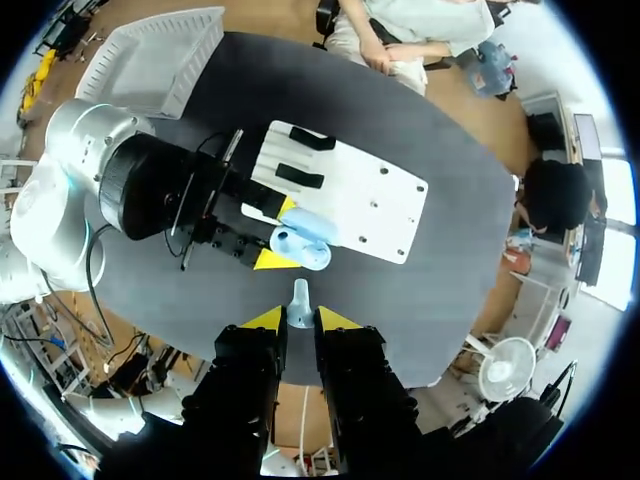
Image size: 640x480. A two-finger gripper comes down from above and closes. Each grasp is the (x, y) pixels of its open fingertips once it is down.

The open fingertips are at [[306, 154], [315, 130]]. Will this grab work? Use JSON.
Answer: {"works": true}

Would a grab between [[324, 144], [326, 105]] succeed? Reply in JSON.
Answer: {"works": false, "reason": "finger_hits_object"}

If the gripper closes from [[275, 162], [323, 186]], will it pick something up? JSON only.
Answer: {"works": true}

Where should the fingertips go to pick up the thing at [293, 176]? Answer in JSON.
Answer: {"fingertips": [[273, 162], [325, 187]]}

